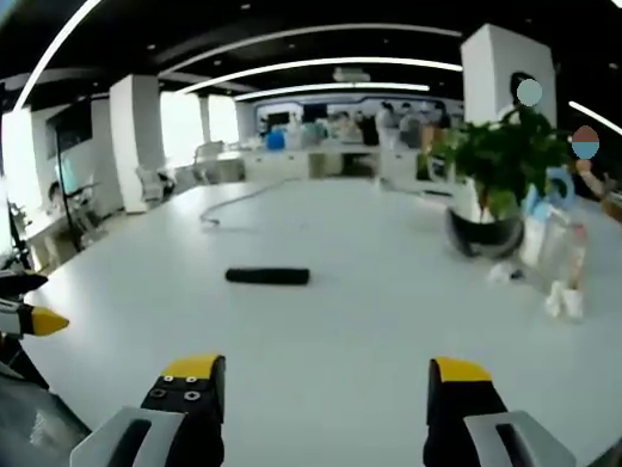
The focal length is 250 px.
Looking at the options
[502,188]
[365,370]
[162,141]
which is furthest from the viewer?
[162,141]

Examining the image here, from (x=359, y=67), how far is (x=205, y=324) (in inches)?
255.60

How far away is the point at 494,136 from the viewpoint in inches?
15.06

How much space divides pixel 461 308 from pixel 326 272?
232mm

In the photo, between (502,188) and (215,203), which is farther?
(215,203)

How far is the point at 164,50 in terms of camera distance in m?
2.76

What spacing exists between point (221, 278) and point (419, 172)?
2.67 m

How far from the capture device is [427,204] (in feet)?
2.42

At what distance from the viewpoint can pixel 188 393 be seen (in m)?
0.07

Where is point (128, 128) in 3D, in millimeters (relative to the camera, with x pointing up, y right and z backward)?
(1839, -3211, -3285)

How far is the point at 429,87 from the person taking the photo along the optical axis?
5112 millimetres

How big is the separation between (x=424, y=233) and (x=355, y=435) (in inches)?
18.83

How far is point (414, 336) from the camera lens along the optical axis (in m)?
0.28

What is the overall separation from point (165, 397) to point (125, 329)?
35.4 centimetres

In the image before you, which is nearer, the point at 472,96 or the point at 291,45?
the point at 472,96

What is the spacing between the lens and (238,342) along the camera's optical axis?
0.29 meters

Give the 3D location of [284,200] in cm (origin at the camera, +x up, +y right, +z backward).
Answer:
(11.7, -9.2, -87.6)

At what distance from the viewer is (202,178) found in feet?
9.22

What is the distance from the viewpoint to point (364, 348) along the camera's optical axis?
272 mm

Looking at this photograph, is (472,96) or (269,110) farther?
(269,110)

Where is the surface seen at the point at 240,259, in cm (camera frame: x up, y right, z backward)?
(-5.3, -14.3, -49.7)

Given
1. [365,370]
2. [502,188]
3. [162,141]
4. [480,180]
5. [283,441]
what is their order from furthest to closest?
[162,141], [480,180], [502,188], [365,370], [283,441]

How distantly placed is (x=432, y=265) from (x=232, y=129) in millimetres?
6850
